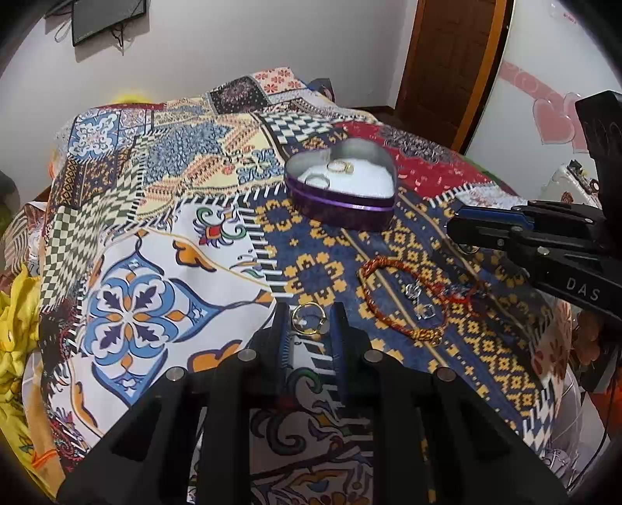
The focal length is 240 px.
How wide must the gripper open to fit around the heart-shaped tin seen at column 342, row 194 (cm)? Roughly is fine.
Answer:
Measured across, the heart-shaped tin seen at column 342, row 194 comes to 9 cm.
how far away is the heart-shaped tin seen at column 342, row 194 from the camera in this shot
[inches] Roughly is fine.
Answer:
The heart-shaped tin seen at column 342, row 194 appears at a camera distance of 7 in.
